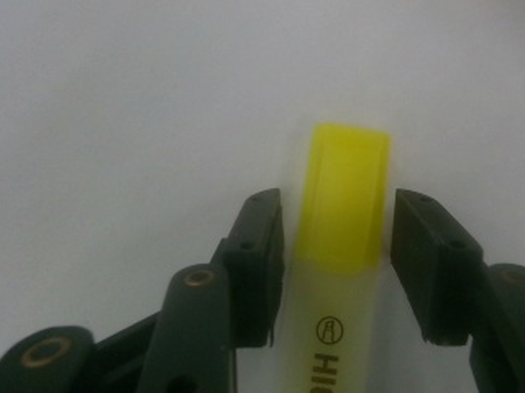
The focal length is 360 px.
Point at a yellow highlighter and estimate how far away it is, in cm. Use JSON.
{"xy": [328, 303], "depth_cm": 9.7}
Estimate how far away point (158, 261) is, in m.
0.108
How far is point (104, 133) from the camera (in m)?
0.112
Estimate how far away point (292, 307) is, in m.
0.089
